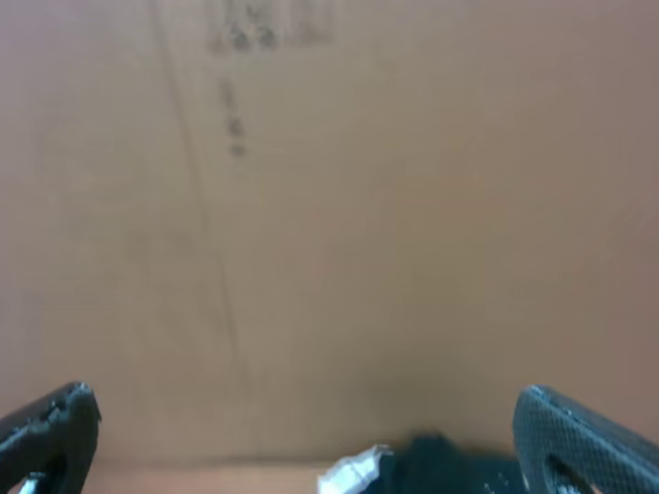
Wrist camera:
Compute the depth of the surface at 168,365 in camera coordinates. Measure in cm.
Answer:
61 centimetres
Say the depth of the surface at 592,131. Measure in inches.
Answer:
18 inches
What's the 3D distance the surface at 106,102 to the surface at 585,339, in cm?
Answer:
64 centimetres
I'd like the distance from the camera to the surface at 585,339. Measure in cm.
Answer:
60 centimetres
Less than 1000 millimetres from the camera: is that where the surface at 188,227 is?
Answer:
yes
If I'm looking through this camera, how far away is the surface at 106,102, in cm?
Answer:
42 centimetres
